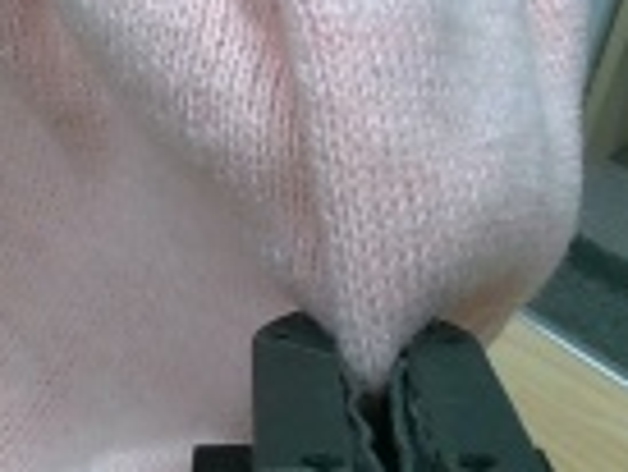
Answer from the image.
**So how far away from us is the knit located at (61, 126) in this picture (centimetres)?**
14.8 centimetres.

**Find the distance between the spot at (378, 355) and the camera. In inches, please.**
4.1 inches.

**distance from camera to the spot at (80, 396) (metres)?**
0.159 metres.

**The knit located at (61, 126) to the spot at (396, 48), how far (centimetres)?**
6.8 centimetres.

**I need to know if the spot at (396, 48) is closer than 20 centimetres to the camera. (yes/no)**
Yes.

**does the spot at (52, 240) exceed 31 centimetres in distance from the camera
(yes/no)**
No.

